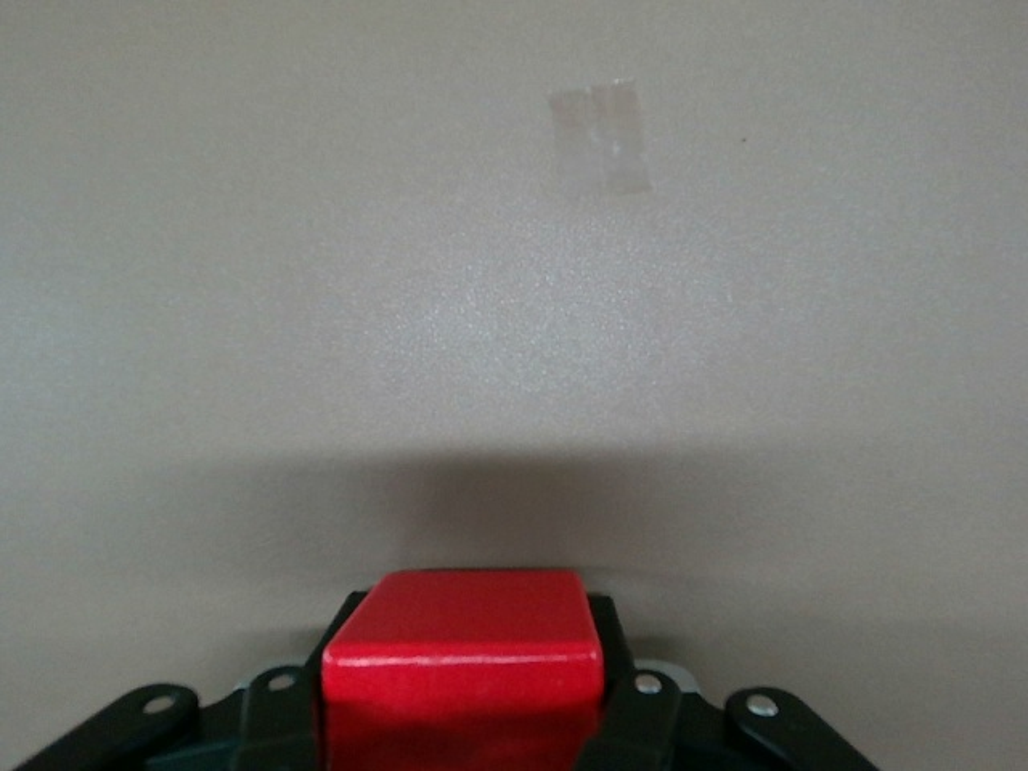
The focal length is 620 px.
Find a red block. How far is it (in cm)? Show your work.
Location: (458, 670)
Opposite edges: (323, 670), (603, 670)
Apparent size = 603 - 323 = 280 px
Real size: about 4.9 cm
Depth = focal length * real size / apparent size = 620 * 4.9 / 280 = 10.8 cm
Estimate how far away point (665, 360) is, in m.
0.16
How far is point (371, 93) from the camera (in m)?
0.16
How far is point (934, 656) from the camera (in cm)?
15.6
